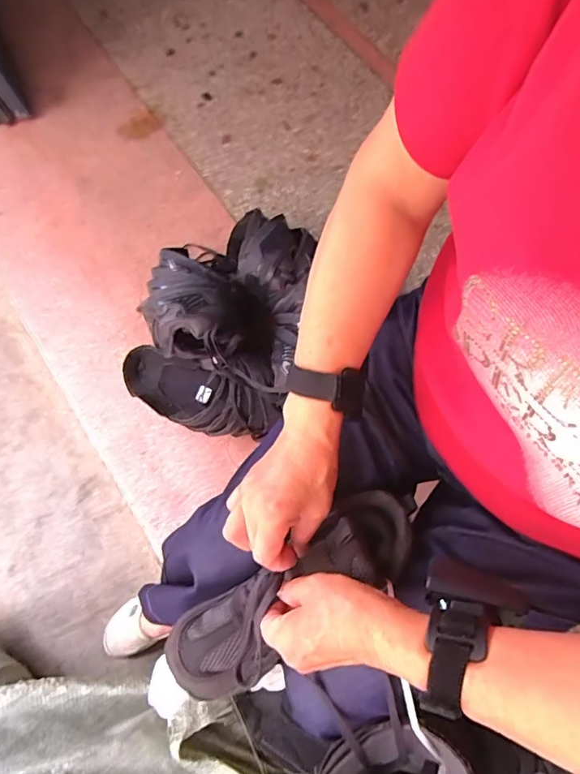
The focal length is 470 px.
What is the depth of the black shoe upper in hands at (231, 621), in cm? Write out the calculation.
Edges: (176, 681), (410, 512)
Physical span ≈ 25.9 cm
Apparent span = √((410 - 176)² + (681 - 512)²) = 289 px
Distance from the camera = focal length × physical span / apparent span = 470 × 25.9 / 289 = 42.1 cm
